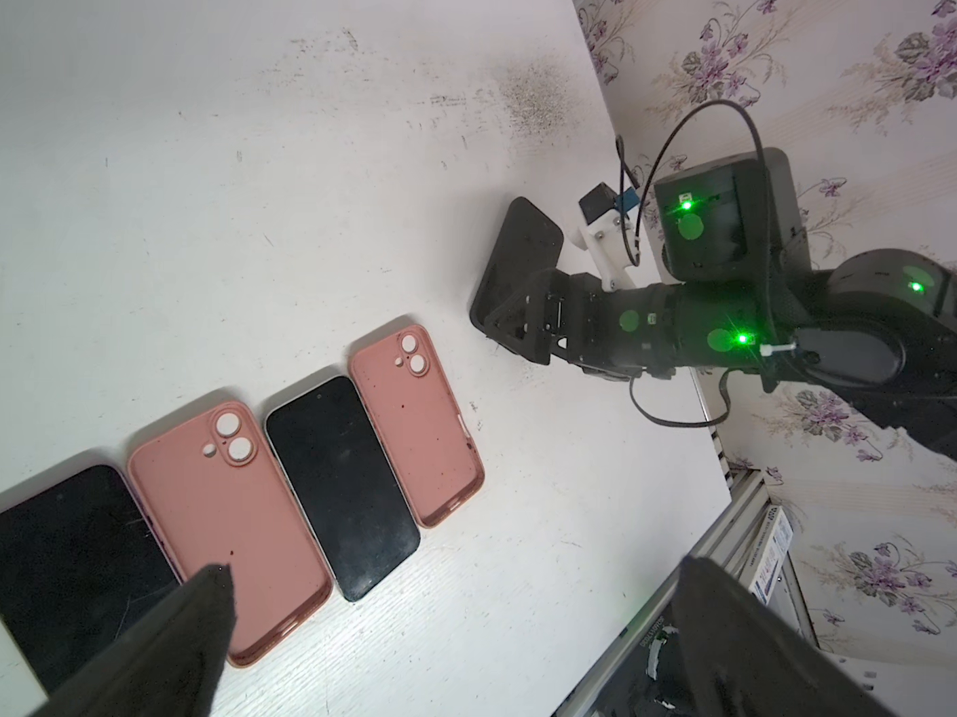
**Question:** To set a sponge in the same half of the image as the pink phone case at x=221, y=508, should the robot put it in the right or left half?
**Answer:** left

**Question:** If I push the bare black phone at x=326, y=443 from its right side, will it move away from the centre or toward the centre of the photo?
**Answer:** away from the centre

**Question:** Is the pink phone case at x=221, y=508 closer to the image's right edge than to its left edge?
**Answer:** no

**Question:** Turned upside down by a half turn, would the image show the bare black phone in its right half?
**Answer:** yes

